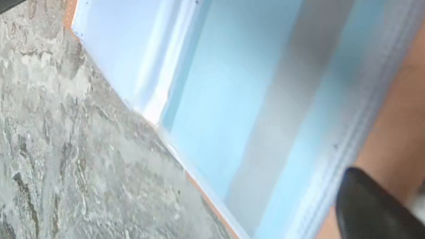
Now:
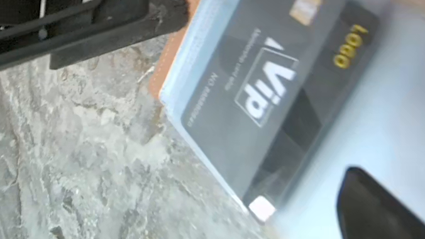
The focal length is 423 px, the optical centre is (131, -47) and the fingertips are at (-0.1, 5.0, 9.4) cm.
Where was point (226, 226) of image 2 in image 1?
[134, 140]
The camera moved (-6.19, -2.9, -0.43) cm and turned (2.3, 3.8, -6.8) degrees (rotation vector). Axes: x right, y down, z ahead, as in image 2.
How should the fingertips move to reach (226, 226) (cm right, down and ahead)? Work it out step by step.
Match in image 1: (134, 140)
Lens distortion: small
Without the rotation = (134, 140) rotated by (-2.3, -3.8, 6.8) degrees = (82, 159)
Parallax in x = 82 - 226 = -144 px
Pixels from centre = 82 - 131 = -49 px
Depth = (focal length * move right - pixels from centre * move ahead) / parallax = (423 * (-6.19) - (-49) * (-0.43)) / (-144) = (-2618.37 - 21.07) / (-144) = -2639.44 / (-144) = 18.3 cm
Right of the camera ~ 4.2 cm
Down from the camera ~ 11.1 cm
From the fingertips = (right, down, depth) - fingertips = (4.2, 11.1, 18.3) - (-0.1, 5.0, 9.4) = (4.3, 6.1, 8.9) cm
Would closing now pinch that exact spot? no
